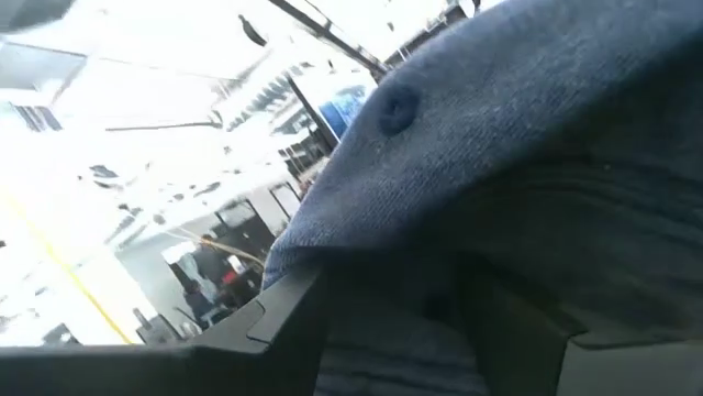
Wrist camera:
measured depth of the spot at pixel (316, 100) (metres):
1.051
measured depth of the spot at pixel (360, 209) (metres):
0.083
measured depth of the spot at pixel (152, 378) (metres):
0.036
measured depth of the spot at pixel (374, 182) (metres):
0.084
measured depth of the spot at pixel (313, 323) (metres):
0.083
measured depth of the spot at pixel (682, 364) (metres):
0.038
